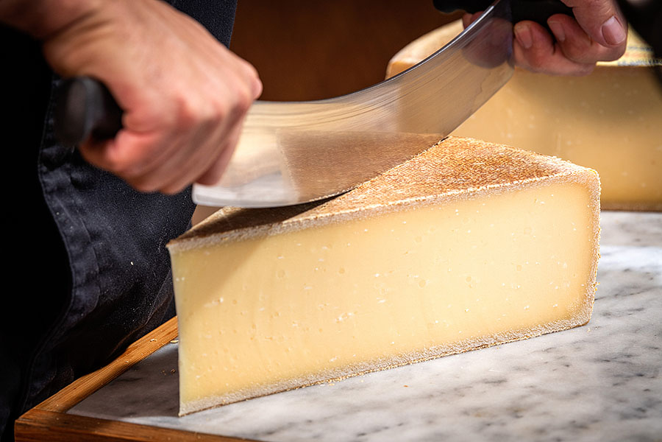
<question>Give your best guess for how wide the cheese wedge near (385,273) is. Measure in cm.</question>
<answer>Around 12 cm across.</answer>
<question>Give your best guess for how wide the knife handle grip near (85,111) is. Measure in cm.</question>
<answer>Around 3 cm across.</answer>
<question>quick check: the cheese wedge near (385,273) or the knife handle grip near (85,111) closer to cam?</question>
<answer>It looks like the knife handle grip is nearer.</answer>
